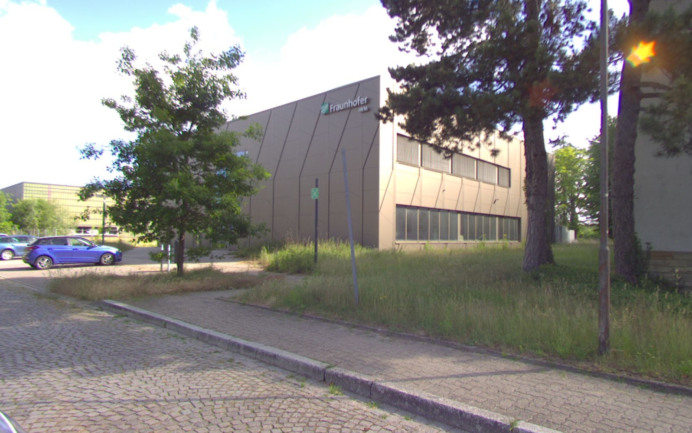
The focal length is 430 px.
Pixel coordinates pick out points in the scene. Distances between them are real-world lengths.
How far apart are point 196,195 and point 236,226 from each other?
222 centimetres

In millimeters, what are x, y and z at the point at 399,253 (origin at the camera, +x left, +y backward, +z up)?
(-2708, -21896, -1836)

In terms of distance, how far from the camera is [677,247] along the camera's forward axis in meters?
14.4

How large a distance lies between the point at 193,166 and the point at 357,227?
506 inches

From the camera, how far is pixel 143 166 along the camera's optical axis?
37.8 ft

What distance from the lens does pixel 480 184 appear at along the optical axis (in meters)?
32.8

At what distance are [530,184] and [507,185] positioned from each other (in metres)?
23.2

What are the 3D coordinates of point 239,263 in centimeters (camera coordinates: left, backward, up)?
(546, -2244, -235)

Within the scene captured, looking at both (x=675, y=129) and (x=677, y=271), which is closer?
(x=675, y=129)

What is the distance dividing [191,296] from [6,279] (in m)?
11.3

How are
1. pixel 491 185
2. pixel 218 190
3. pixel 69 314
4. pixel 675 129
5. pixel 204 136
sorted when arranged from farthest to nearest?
pixel 491 185 > pixel 218 190 > pixel 204 136 > pixel 69 314 > pixel 675 129

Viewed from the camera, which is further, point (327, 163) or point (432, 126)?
point (327, 163)

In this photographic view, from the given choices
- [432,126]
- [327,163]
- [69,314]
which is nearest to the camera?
[69,314]

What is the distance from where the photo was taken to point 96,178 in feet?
39.4

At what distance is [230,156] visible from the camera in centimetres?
1296

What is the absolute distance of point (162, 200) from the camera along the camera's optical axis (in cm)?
1150

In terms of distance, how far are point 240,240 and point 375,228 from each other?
36.3ft

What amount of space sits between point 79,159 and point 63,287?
11.1ft

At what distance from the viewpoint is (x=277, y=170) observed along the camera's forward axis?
97.7ft

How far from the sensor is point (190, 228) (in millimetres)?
12459

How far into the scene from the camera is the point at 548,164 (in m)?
12.8

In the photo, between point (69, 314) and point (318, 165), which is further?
point (318, 165)

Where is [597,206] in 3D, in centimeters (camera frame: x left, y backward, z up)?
(-2844, -4800, 113)
